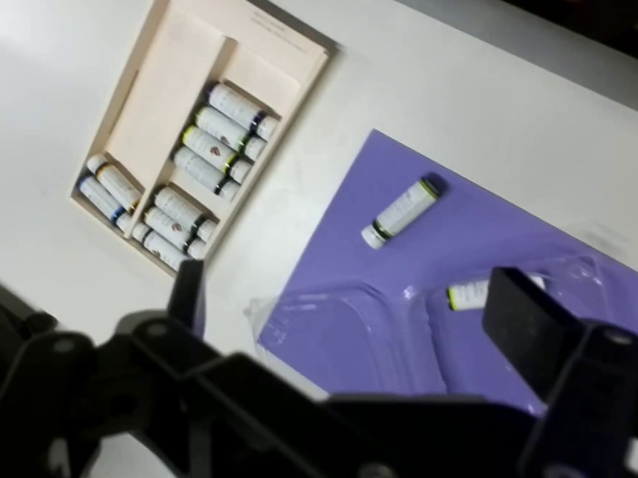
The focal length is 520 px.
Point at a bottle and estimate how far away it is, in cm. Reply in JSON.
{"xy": [402, 213], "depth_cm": 47.8}
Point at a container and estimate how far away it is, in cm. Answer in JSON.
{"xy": [459, 352], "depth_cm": 49.5}
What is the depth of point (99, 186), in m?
0.596
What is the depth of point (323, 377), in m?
0.552
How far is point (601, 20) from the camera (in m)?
0.428
